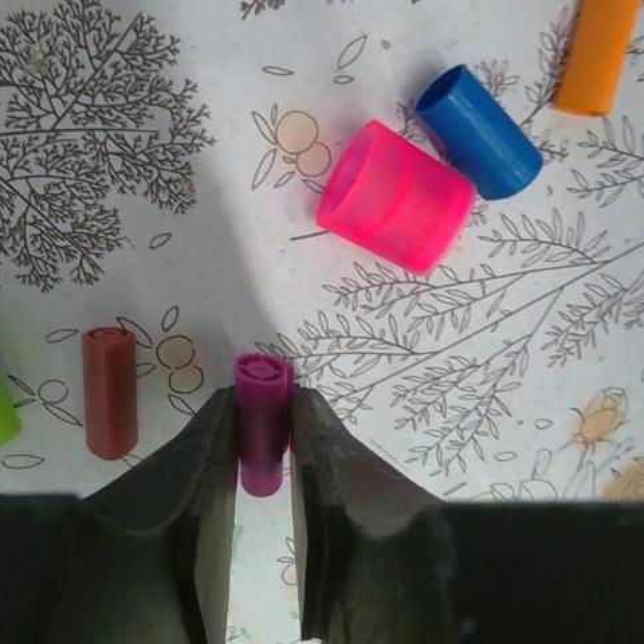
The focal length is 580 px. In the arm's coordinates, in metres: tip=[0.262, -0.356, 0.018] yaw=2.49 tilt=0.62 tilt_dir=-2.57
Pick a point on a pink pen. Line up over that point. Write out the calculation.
Pink pen: at (262, 372)
Where the gripper would land: (270, 400)
Offset right in the picture: about -0.006 m
Offset up in the picture: about 0.014 m
Picture right, in the arm's axes = (cos(yaw), sin(yaw)) = (cos(2.49), sin(2.49)) = (-0.795, 0.606)
Picture up, in the arm's axes = (-sin(yaw), cos(yaw)) = (-0.606, -0.795)
Move = offset right * picture right + offset up * picture up = -0.006 * (-0.795, 0.606) + 0.014 * (-0.606, -0.795) = (-0.004, -0.015) m
New position = tip + move = (0.262, -0.356) + (-0.004, -0.015) = (0.258, -0.371) m
Length of the move = sqrt((-0.004)^2 + (-0.015)^2) = 0.016 m
Lined up to begin with (within 0.02 m)? 0.016 < 0.02, so yes
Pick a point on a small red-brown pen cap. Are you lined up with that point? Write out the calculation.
Small red-brown pen cap: at (108, 342)
Where the gripper would land: (270, 400)
Offset right in the picture: about -0.039 m
Offset up in the picture: about 0.018 m
Picture right, in the arm's axes = (cos(yaw), sin(yaw)) = (cos(2.49), sin(2.49)) = (-0.795, 0.606)
Picture up, in the arm's axes = (-sin(yaw), cos(yaw)) = (-0.606, -0.795)
Move = offset right * picture right + offset up * picture up = -0.039 * (-0.795, 0.606) + 0.018 * (-0.606, -0.795) = (0.020, -0.038) m
New position = tip + move = (0.262, -0.356) + (0.020, -0.038) = (0.282, -0.394) m
Length of the move = sqrt(0.020^2 + (-0.038)^2) = 0.043 m
Lined up (within 0.02 m)? 0.043 >= 0.02, so no
